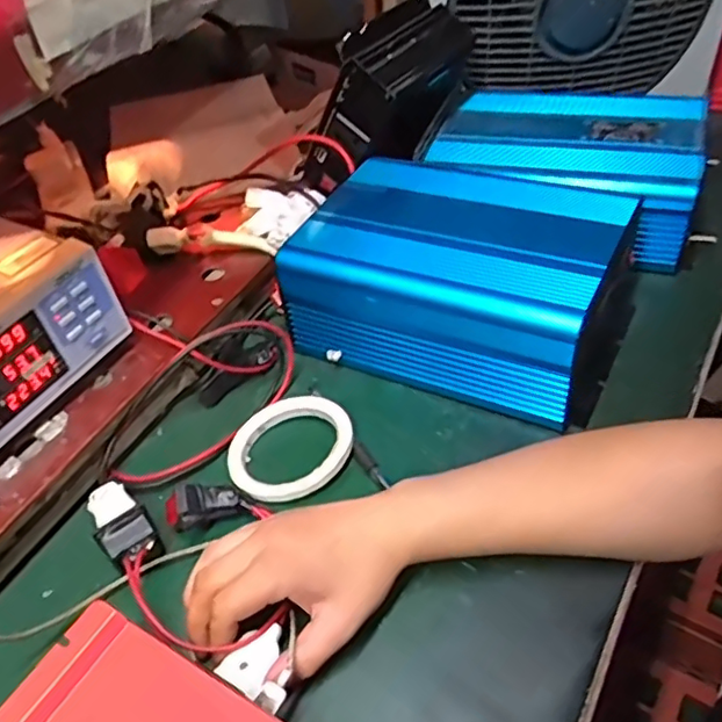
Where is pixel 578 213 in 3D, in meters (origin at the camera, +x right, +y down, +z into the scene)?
(0.171, -0.115, 0.531)

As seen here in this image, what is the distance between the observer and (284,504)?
19.60 inches

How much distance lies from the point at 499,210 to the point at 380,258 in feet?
0.370

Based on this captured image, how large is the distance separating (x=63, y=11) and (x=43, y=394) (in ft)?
0.853

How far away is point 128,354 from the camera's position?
0.554m

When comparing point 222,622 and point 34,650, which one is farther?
point 34,650

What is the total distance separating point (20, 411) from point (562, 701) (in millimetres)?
416

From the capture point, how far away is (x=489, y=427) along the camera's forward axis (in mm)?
539

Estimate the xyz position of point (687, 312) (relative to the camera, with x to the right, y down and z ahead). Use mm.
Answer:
(320, -46, 659)

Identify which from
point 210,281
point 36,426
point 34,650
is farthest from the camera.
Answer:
point 210,281

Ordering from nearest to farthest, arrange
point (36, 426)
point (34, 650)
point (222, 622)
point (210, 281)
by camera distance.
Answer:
point (222, 622) → point (34, 650) → point (36, 426) → point (210, 281)

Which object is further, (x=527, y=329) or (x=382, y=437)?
(x=382, y=437)

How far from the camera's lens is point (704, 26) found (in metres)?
0.696

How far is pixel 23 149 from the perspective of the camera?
819mm

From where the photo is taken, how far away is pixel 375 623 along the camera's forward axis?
42.6cm

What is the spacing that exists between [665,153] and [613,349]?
18.6cm

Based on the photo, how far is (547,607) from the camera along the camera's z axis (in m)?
0.423

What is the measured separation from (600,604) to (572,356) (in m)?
0.164

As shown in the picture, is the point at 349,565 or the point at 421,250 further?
the point at 421,250

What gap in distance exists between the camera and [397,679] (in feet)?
1.308

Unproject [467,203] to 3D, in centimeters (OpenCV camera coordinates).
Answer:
(8.9, -13.2, 56.8)

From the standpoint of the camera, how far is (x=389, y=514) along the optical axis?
0.418m

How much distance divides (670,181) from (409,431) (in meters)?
0.319
